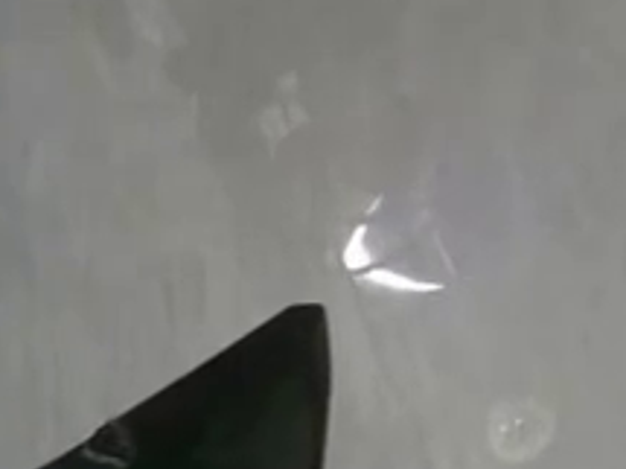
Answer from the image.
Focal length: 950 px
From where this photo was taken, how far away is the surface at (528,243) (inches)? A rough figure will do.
Around 8 inches
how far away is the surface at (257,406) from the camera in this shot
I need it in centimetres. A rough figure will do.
Around 8 centimetres
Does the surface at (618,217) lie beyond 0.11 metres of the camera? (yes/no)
Yes
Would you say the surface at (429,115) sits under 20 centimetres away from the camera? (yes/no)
No
